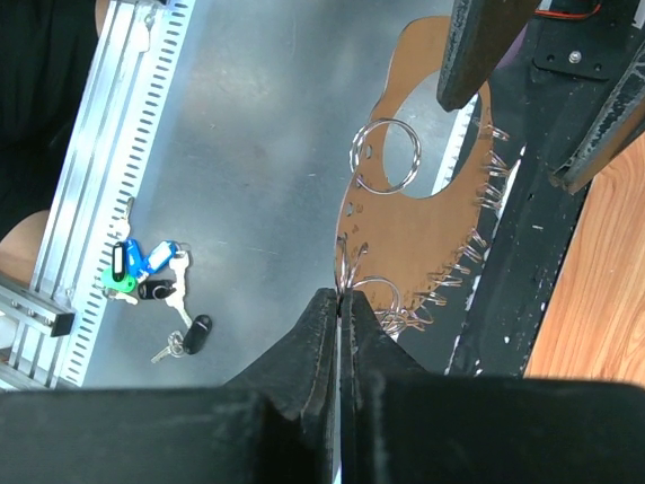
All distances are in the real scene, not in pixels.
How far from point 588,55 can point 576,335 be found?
24.7 cm

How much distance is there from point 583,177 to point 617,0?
15.45 inches

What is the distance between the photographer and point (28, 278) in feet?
2.293

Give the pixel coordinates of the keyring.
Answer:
(386,191)

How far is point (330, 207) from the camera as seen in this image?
0.501 meters

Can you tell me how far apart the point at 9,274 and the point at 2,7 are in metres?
0.405

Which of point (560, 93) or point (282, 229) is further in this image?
point (282, 229)

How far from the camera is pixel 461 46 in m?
0.131

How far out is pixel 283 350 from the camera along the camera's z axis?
0.096m

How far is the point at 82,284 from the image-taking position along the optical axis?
2.013ft

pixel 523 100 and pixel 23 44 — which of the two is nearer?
pixel 523 100

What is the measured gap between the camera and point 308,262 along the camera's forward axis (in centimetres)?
50.7

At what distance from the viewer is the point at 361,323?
0.111 metres

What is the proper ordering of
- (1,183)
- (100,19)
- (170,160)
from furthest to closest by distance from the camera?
(1,183) > (100,19) > (170,160)

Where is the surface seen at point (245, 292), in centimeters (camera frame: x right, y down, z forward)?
(-8.4, 5.6, 53.2)

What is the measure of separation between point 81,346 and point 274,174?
33.2 cm

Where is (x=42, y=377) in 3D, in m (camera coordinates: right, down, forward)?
(-0.361, 0.175, 0.631)

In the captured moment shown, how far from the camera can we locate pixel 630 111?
0.106 m
